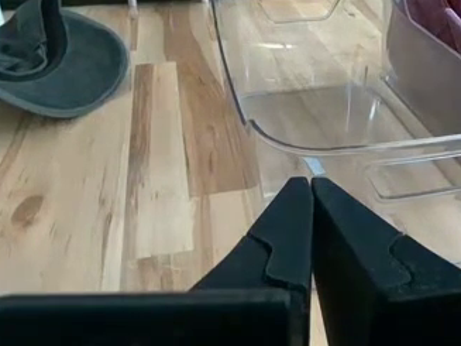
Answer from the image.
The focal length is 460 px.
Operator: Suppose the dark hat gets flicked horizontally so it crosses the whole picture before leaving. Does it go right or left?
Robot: right
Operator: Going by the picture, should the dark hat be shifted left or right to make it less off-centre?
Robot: right
